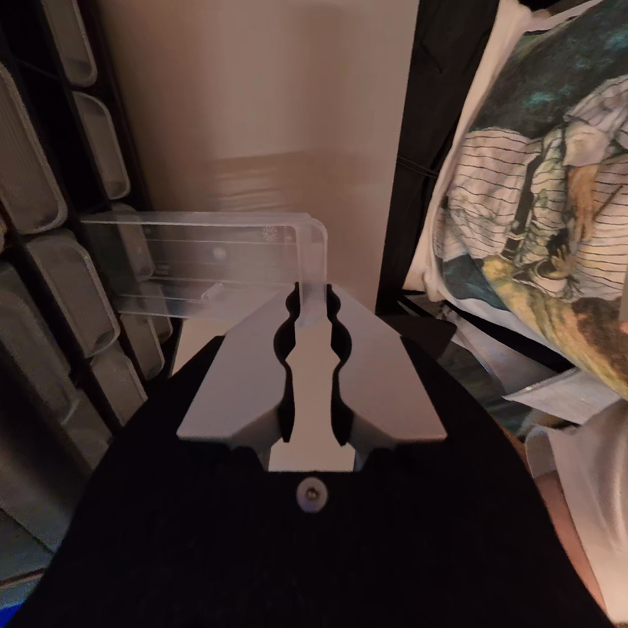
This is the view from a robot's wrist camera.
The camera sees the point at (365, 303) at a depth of 13.9 inches.
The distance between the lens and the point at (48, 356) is 3.5 inches.
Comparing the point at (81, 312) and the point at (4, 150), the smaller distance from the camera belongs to the point at (4, 150).
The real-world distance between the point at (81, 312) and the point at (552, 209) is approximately 15.8 inches.
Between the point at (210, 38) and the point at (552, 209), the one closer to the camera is the point at (210, 38).
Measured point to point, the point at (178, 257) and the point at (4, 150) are 3.2 inches apart.
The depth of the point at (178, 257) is 6.5 inches.
